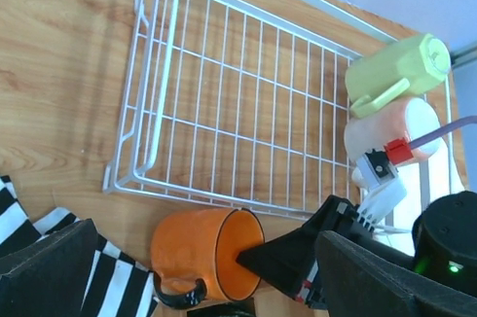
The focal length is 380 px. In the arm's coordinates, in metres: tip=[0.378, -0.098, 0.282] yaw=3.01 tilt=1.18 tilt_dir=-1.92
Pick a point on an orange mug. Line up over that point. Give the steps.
Orange mug: pixel (197, 244)
Going straight down, the gripper lands at: (81, 262)
Gap right in the picture ≈ 0.085 m
Gap up in the picture ≈ 0.017 m
Picture right, in the arm's axes = (cos(yaw), sin(yaw)) = (cos(3.01), sin(3.01)) = (-0.991, 0.131)
Picture up, in the arm's axes = (-sin(yaw), cos(yaw)) = (-0.131, -0.991)
Move = gap right · picture right + gap up · picture up = 0.085 · (-0.991, 0.131) + 0.017 · (-0.131, -0.991) = (-0.086, -0.006) m
Target = tip + move = (0.378, -0.098) + (-0.086, -0.006) = (0.292, -0.104) m
Distance to move = √((-0.086)² + (-0.006)²) = 0.086 m
Lined up to begin with (within 0.02 m)? 0.086 ≥ 0.02, so no
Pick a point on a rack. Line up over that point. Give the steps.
Rack: pixel (236, 90)
Going straight down, the gripper lands at: (81, 262)
Gap right in the picture ≈ 0.175 m
Gap up in the picture ≈ 0.235 m
Picture right, in the arm's axes = (cos(yaw), sin(yaw)) = (cos(3.01), sin(3.01)) = (-0.991, 0.131)
Picture up, in the arm's axes = (-sin(yaw), cos(yaw)) = (-0.131, -0.991)
Move = gap right · picture right + gap up · picture up = 0.175 · (-0.991, 0.131) + 0.235 · (-0.131, -0.991) = (-0.204, -0.210) m
Target = tip + move = (0.378, -0.098) + (-0.204, -0.210) = (0.174, -0.308) m
Distance to move = √((-0.204)² + (-0.210)²) = 0.293 m
Lined up to begin with (within 0.02 m)? 0.293 ≥ 0.02, so no
